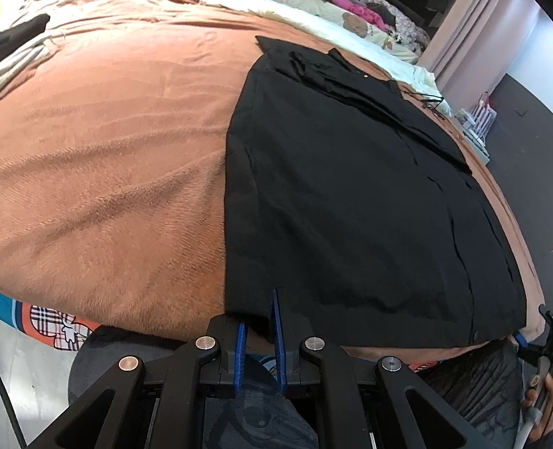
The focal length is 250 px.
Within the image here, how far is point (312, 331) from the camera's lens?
8.7cm

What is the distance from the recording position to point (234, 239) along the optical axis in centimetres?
13.3

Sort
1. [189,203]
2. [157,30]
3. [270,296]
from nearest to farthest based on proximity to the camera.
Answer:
[270,296] → [189,203] → [157,30]

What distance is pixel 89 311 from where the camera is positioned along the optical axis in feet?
0.298

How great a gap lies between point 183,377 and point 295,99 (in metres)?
0.306

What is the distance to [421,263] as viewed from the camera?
0.193 metres

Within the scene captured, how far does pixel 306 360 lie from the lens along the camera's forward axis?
0.242 ft

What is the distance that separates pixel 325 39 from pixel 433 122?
0.600 m

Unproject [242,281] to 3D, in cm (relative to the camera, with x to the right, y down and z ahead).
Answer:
(-1.6, 2.7, 11.6)

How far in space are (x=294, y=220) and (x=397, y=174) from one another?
0.185 meters

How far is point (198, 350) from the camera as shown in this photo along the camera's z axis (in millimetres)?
73

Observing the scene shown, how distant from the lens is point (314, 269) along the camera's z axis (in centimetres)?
14.8

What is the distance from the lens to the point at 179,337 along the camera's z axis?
4.19 inches

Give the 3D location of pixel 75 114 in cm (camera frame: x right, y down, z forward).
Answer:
(-18.0, -10.4, 15.7)

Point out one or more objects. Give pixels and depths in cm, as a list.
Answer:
- black garment (359,200): 20.7 cm

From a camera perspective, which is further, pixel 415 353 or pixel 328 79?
pixel 328 79

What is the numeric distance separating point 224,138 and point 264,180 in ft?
0.196
